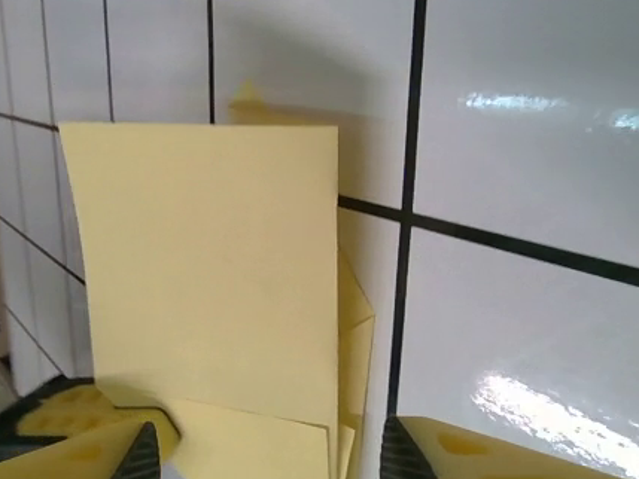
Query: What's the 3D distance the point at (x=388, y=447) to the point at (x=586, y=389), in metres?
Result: 0.070
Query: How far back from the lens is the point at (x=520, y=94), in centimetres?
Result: 13.7
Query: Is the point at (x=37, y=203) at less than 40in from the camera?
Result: Yes
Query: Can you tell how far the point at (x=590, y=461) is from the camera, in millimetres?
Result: 141
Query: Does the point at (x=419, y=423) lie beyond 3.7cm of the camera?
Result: Yes
